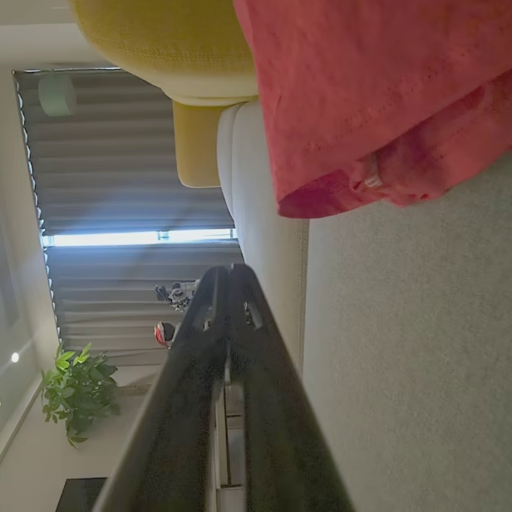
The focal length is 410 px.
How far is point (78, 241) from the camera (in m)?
4.03
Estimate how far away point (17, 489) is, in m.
2.98
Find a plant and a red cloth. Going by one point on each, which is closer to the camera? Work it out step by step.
Plant: pixel (78, 386), depth ≈ 352.2 cm
Red cloth: pixel (414, 60), depth ≈ 13.4 cm
Comparison: 13.4 < 352.2
Closer: red cloth
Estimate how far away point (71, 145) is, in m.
3.76
